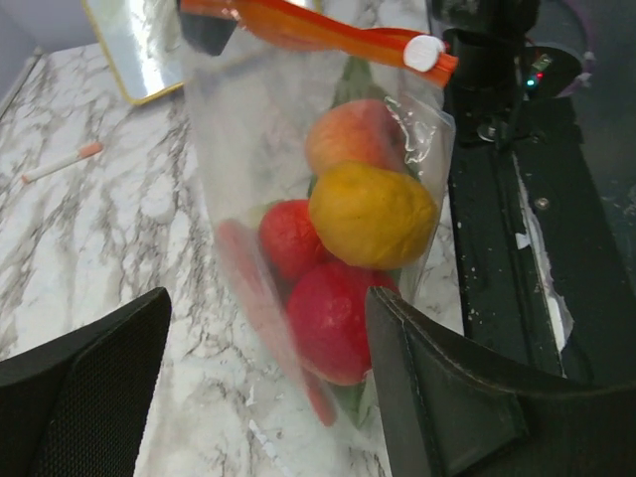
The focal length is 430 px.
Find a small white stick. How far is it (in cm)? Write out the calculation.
Location: (89, 149)
Edges: (21, 179), (102, 144)
Size in pixels = sqrt((102 - 21)^2 + (179 - 144)^2) = 88 px
Real size ≈ 12.9 cm
Distance = focal length * real size / size in pixels = 430 * 12.9 / 88 = 63.0 cm
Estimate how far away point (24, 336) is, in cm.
46.4
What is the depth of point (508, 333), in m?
0.341
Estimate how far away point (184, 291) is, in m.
0.442
